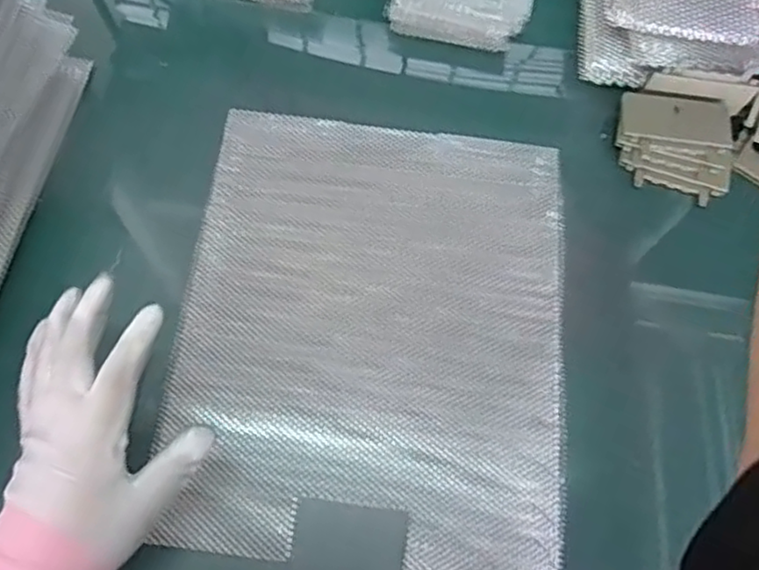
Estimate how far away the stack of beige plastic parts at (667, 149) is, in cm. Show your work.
Edge pixels: (615, 147), (733, 147)
Real size ≈ 9.7 cm
Size in pixels = 733 - 615 = 118 px
Focal length ≈ 690 px
Distance from the camera = focal length · real size / size in pixels = 690 · 9.7 / 118 = 56.7 cm
